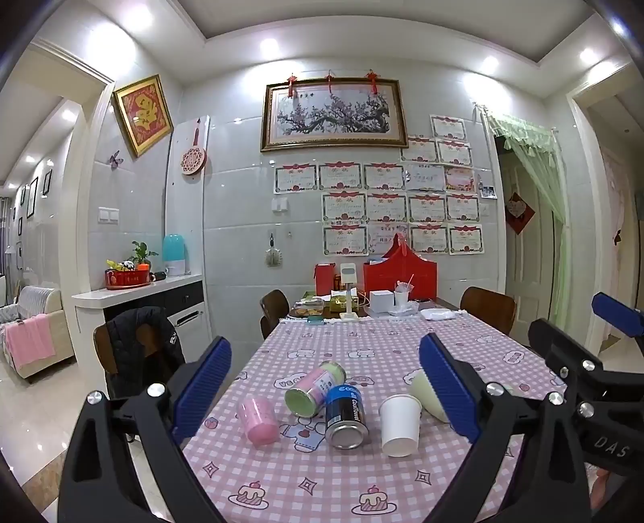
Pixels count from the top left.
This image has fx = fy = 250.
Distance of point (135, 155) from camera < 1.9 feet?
no

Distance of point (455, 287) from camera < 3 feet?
no

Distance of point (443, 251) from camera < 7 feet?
yes

